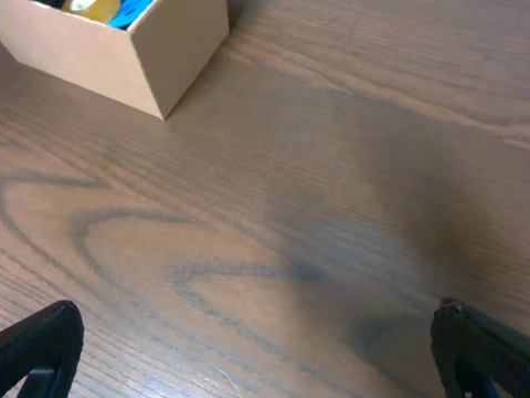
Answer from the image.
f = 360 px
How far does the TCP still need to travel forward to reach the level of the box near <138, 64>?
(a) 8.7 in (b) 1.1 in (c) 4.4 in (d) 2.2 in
(a) 8.7 in
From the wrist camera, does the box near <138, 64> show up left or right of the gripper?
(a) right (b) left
(b) left
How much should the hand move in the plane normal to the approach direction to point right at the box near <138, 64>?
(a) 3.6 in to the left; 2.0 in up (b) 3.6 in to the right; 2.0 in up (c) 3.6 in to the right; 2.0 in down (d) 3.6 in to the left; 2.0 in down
(a) 3.6 in to the left; 2.0 in up
